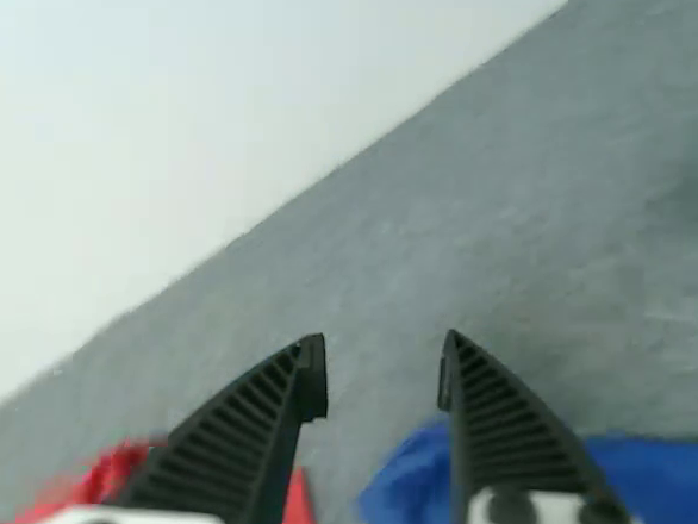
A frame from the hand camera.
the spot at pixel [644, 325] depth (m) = 0.343
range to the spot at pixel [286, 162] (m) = 0.509
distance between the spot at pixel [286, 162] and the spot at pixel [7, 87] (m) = 0.224
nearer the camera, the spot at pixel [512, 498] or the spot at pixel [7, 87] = spot at pixel [512, 498]
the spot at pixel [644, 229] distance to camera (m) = 0.382
